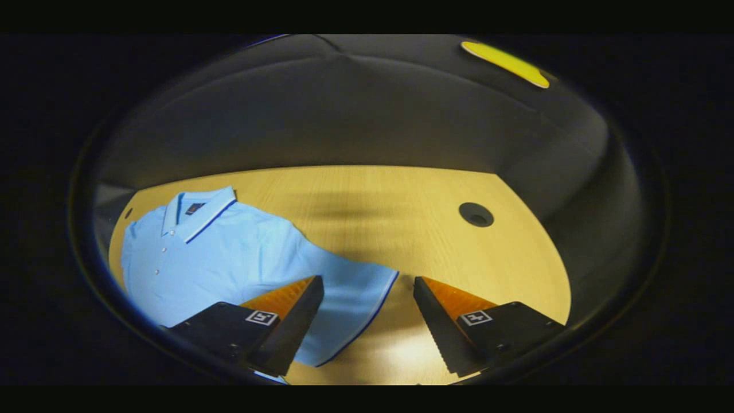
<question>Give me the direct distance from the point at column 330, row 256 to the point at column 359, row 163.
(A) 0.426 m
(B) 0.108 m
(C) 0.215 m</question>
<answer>C</answer>
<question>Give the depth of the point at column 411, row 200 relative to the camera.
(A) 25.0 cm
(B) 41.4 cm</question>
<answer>A</answer>
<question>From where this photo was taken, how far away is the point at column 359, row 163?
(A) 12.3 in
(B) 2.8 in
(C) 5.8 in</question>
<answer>A</answer>
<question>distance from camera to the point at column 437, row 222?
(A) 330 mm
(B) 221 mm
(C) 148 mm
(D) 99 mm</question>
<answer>B</answer>
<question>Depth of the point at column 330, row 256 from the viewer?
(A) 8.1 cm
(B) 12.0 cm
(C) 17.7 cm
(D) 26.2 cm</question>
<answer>C</answer>
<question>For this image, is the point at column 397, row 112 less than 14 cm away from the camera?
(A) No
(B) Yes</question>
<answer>A</answer>
